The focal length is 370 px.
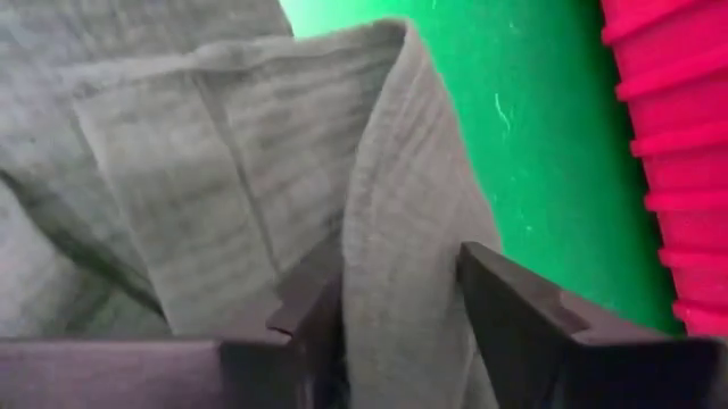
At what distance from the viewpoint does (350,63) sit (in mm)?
119

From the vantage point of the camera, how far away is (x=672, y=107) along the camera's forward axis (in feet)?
0.595

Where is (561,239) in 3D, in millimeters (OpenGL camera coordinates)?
(111, -19, -207)

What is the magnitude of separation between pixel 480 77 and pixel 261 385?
194 millimetres

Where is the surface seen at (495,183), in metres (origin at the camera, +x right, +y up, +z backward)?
(0.070, 0.012, -0.197)

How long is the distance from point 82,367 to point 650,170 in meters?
0.254

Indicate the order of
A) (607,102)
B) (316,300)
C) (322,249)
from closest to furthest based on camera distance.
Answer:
(316,300), (322,249), (607,102)

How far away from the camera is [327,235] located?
0.113 meters

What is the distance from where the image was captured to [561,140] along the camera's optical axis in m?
0.211

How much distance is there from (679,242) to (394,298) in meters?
0.190

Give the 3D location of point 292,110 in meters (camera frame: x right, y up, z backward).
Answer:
(-0.022, 0.030, -0.115)

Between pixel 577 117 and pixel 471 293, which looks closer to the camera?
pixel 471 293

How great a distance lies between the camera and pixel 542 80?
0.686 feet

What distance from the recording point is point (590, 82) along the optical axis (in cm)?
21.8

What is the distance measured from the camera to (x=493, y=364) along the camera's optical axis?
8.6 centimetres

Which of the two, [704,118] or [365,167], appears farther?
[704,118]

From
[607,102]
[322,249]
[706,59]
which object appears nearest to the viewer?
[322,249]

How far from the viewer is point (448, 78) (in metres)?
0.192

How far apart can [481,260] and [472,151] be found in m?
0.115

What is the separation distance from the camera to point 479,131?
196 mm

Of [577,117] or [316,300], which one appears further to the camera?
[577,117]

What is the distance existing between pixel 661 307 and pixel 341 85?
0.240 metres

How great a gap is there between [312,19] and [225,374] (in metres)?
0.172
